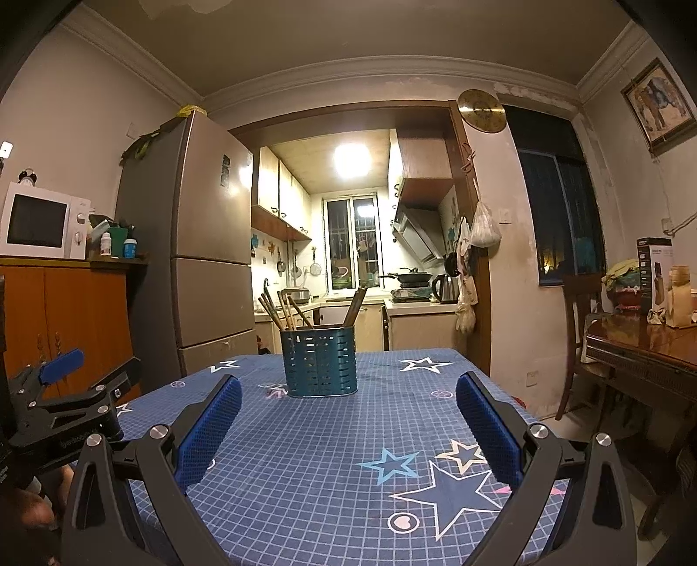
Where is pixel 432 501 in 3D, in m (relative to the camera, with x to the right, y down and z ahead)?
(0.083, 0.199, 0.195)

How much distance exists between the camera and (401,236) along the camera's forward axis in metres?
3.056

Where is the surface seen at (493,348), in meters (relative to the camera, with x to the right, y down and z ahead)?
(0.838, 0.296, 1.358)

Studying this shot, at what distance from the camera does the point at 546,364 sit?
1.320m

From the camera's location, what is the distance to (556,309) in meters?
1.306

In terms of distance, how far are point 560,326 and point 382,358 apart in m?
1.360

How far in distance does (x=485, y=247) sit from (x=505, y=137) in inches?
32.36

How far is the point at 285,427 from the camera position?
38.7 cm

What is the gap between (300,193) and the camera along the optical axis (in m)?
3.141

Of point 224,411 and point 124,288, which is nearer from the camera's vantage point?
point 224,411

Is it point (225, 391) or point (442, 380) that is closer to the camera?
point (225, 391)

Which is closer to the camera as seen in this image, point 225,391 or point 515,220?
point 225,391

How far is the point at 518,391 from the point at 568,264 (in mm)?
926

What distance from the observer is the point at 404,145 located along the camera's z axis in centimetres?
166.8

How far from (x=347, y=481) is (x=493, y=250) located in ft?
4.761

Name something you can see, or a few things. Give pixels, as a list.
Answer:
- dark wooden table (645, 348)

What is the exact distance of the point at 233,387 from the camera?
0.342 feet

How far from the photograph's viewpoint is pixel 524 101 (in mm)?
1297
